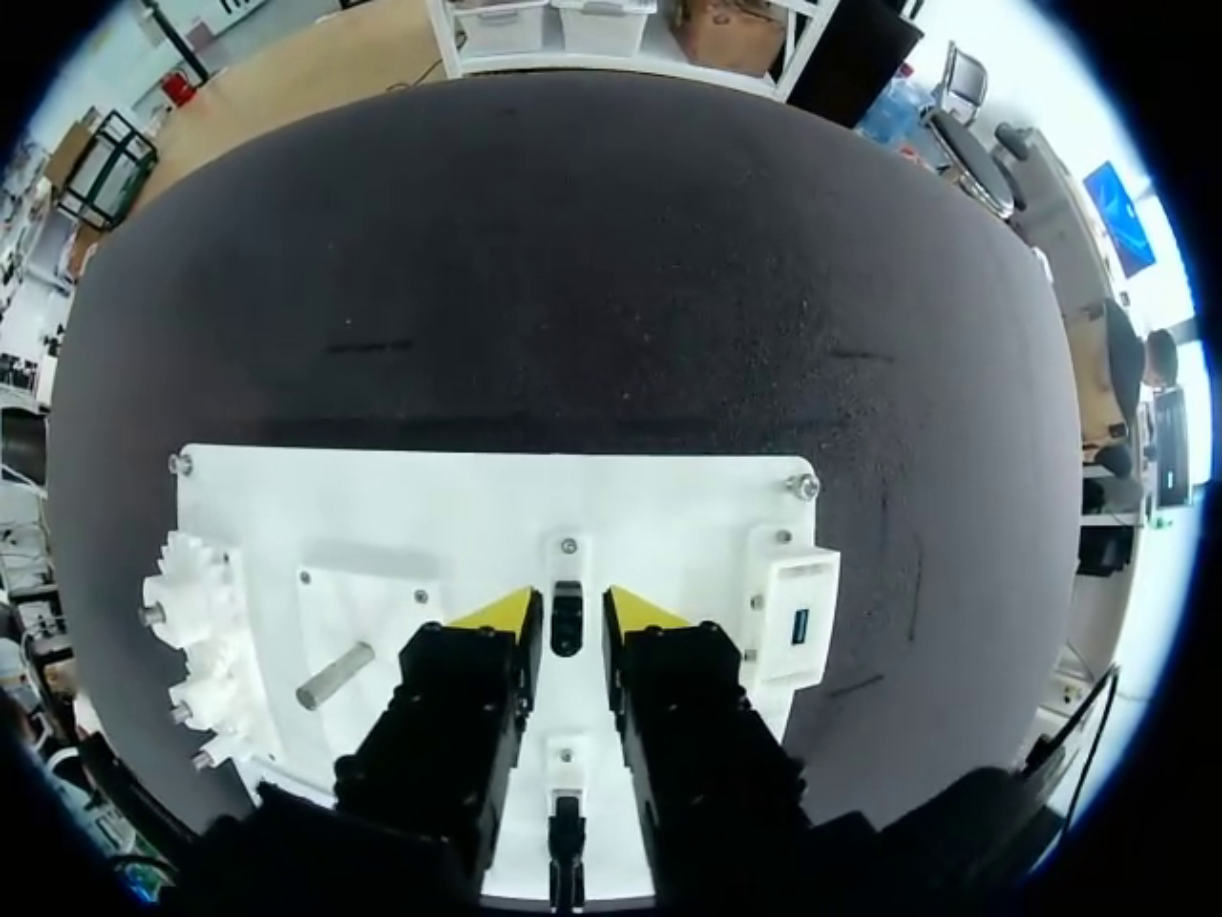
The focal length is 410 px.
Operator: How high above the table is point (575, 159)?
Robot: 0.000 m.
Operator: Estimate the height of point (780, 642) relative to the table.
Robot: 0.028 m.
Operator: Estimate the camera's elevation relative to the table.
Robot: 0.140 m.
